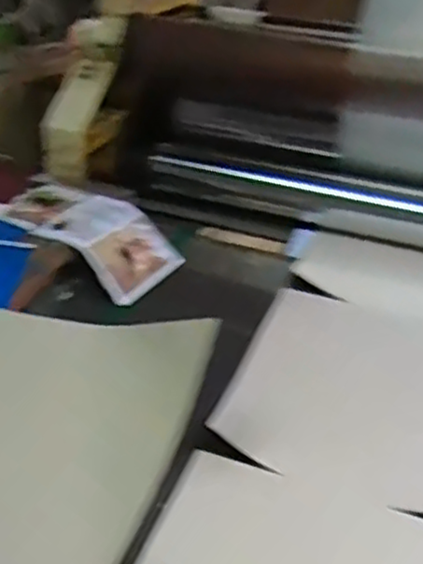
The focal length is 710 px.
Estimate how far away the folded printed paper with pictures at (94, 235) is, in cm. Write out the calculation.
Endpoints: (42, 184), (160, 283)
Actual size ≈ 26.9 cm
Size in the image = √((160 - 42)² + (283 - 184)²) = 154 px
Depth = focal length · actual size / size in the image = 710 · 26.9 / 154 = 124.0 cm
